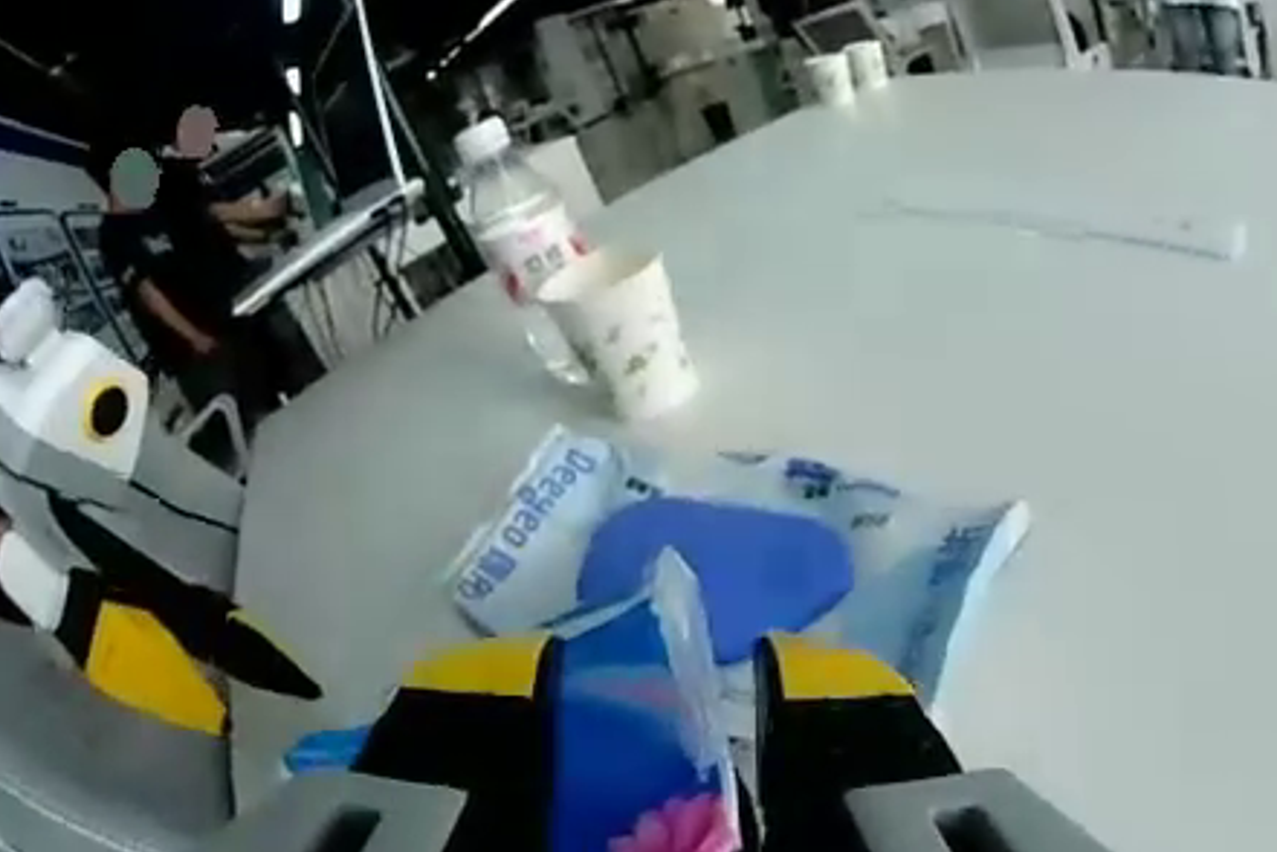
Prompt: Quick check: the paper cup located at (606, 299) wider than 4.1 cm?
Response: yep

Prompt: What's the overall length of the paper cup located at (606, 299)?
Response: about 10.1 cm

Prompt: Which is further into the scene, the bottle located at (516, 215) or the paper cup located at (606, 299)?
Response: the bottle

